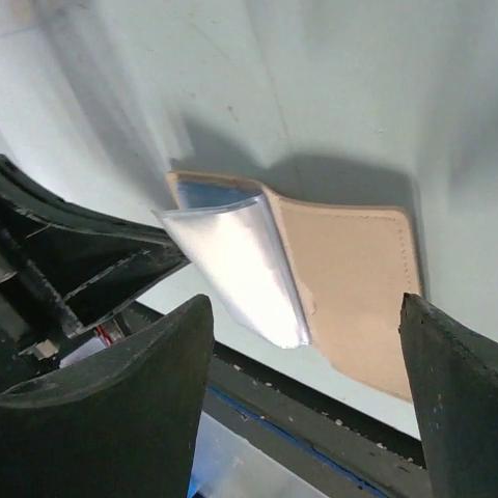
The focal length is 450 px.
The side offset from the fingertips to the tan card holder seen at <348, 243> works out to 0.017 metres right.
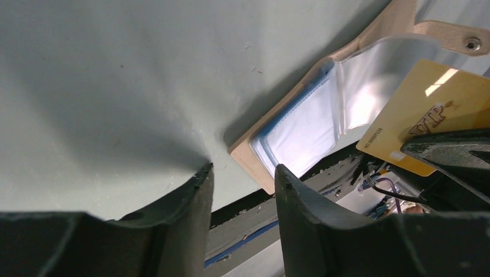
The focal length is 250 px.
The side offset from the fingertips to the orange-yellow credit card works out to 0.110 metres right.
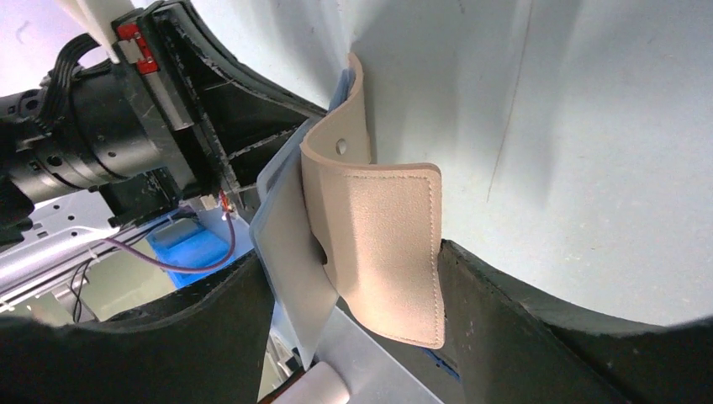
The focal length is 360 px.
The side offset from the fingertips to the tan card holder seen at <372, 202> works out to 0.005 metres right.
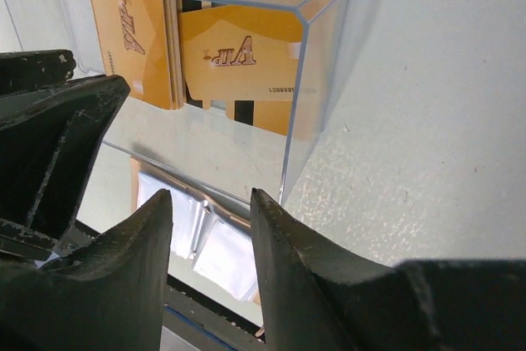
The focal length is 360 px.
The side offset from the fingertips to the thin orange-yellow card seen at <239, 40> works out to 0.015 metres right.
